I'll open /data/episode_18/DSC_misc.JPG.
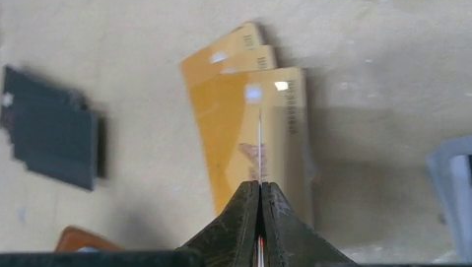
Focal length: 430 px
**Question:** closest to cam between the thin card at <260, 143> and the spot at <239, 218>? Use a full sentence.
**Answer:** Of the thin card at <260, 143> and the spot at <239, 218>, the camera is closer to the spot at <239, 218>.

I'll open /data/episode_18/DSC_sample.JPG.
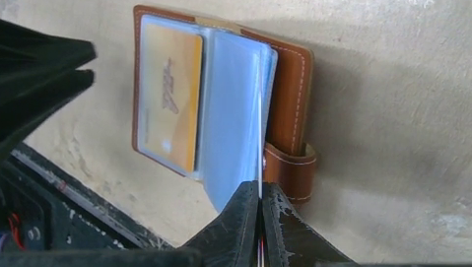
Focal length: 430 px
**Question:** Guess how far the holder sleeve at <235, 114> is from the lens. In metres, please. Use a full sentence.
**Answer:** In camera coordinates, the holder sleeve at <235, 114> has a depth of 0.211 m.

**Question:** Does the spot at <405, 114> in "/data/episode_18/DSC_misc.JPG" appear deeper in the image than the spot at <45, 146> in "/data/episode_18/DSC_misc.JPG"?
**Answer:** no

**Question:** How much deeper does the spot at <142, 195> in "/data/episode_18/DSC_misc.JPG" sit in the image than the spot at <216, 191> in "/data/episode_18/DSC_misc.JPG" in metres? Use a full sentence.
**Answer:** The spot at <142, 195> in "/data/episode_18/DSC_misc.JPG" is farther from the camera than the spot at <216, 191> in "/data/episode_18/DSC_misc.JPG" by 0.054 m.

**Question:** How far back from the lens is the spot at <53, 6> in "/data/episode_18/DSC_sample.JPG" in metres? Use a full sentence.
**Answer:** Looking through the camera, the spot at <53, 6> in "/data/episode_18/DSC_sample.JPG" is about 0.371 m away.

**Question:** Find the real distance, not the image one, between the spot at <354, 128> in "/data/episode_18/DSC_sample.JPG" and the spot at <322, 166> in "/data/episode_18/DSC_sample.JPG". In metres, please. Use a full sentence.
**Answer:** The distance separating the spot at <354, 128> in "/data/episode_18/DSC_sample.JPG" and the spot at <322, 166> in "/data/episode_18/DSC_sample.JPG" is roughly 0.028 m.

